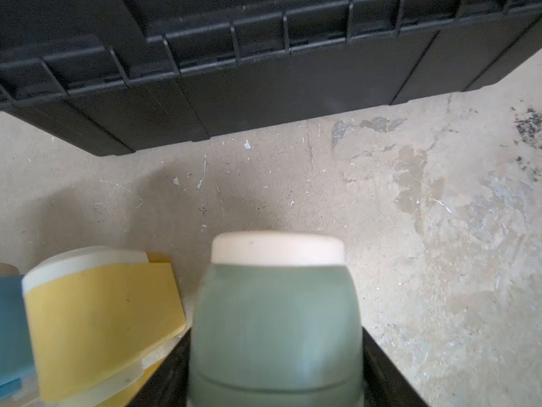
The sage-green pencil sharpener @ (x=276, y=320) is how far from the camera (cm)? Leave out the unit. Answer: 6.2
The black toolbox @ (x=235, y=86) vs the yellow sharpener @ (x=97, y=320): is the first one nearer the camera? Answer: nope
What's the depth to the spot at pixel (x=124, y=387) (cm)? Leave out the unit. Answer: 12.3
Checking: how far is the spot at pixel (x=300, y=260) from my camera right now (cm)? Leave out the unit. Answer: 6.8
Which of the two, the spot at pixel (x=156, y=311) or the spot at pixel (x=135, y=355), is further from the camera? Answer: spot at pixel (x=156, y=311)
